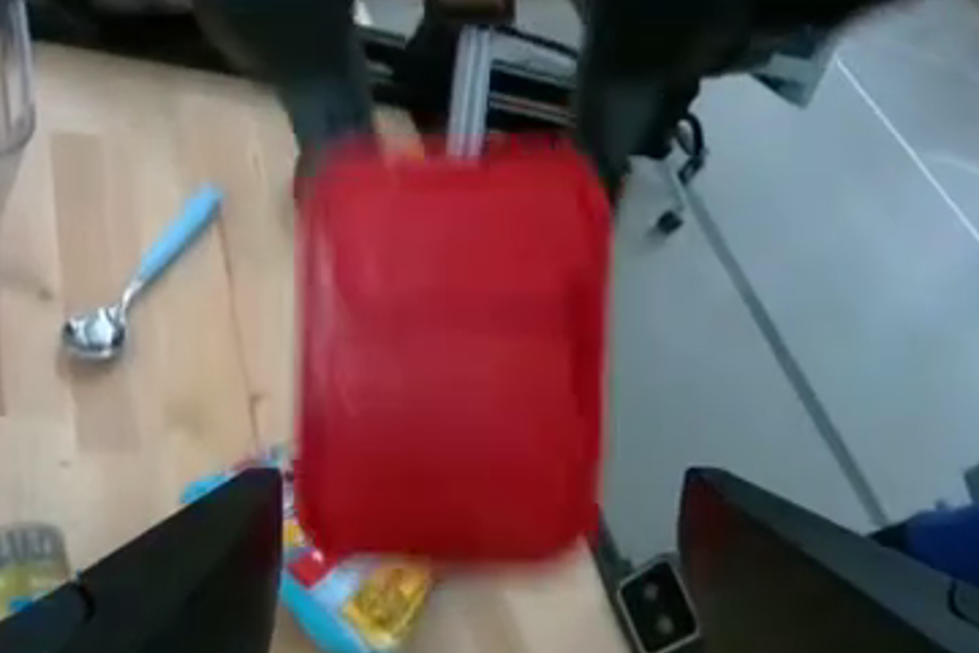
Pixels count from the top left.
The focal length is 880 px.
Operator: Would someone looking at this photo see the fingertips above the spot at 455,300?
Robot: no
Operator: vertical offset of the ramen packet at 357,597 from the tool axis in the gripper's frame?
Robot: down by 18.0 cm
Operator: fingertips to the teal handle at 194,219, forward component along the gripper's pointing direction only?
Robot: 41.1 cm
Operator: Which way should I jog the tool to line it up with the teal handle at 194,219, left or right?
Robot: left
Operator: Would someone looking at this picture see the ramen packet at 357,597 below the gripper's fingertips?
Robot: yes
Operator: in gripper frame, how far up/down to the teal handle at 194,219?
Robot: down by 4.9 cm
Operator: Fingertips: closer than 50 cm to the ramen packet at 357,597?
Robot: yes
